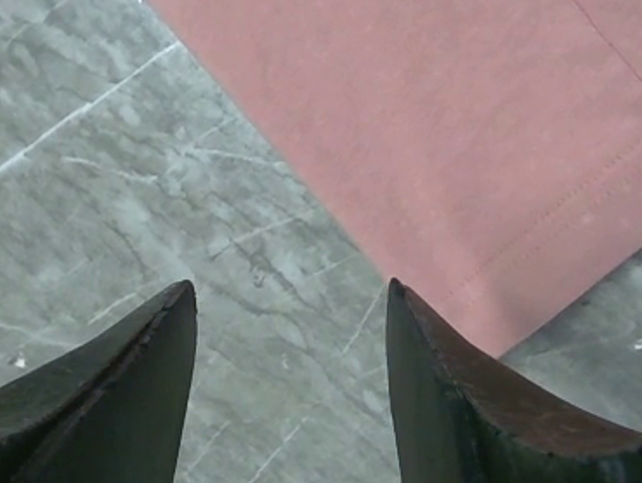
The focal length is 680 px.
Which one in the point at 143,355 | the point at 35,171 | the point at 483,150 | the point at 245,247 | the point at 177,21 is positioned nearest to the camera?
the point at 143,355

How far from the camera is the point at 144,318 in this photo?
0.398 feet

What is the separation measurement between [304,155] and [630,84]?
103 millimetres

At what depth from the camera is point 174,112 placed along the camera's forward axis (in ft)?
0.84

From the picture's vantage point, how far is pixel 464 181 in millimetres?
218

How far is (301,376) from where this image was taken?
262 mm

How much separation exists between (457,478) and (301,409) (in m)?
0.20

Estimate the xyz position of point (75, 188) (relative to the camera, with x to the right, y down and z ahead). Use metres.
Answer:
(-0.102, -0.022, 0.281)

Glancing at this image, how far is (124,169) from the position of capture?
270 millimetres

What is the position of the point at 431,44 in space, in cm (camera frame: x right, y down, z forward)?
(3.4, -6.1, 21.1)

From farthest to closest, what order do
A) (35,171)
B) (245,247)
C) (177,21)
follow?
(35,171)
(245,247)
(177,21)

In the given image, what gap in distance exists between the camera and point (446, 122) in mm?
216

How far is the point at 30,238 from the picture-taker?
296mm

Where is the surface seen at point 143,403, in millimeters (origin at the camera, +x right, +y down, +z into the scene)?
(-28, 25, 106)

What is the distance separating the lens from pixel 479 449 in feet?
0.23

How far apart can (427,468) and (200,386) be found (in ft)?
0.65

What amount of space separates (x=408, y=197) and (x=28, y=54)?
0.17 meters

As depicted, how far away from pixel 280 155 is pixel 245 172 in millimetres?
18

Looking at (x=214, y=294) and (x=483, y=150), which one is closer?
(x=483, y=150)

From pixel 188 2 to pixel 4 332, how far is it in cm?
18.0

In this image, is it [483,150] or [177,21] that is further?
[177,21]

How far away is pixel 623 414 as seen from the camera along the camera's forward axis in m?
0.22

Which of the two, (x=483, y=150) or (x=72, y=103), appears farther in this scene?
(x=72, y=103)
